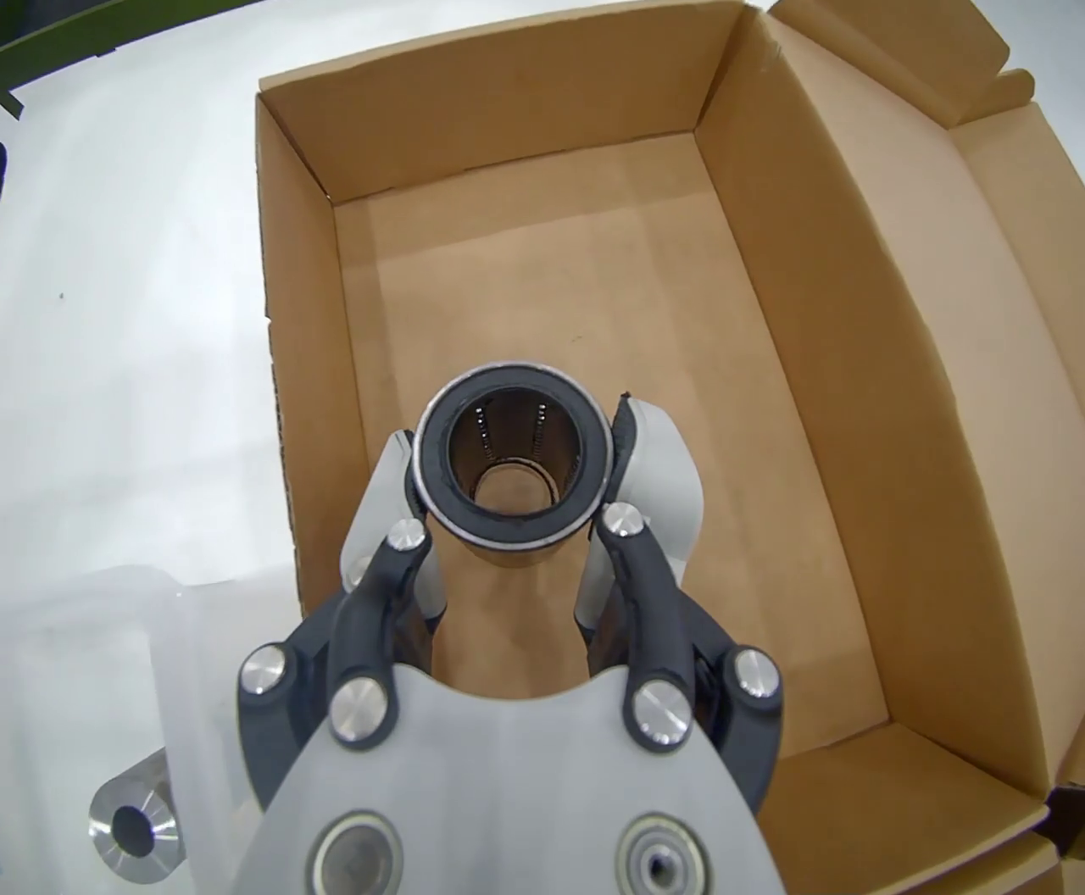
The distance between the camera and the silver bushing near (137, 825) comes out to twelve centimetres.
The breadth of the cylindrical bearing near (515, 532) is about five centimetres.
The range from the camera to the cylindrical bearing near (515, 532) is ten centimetres.
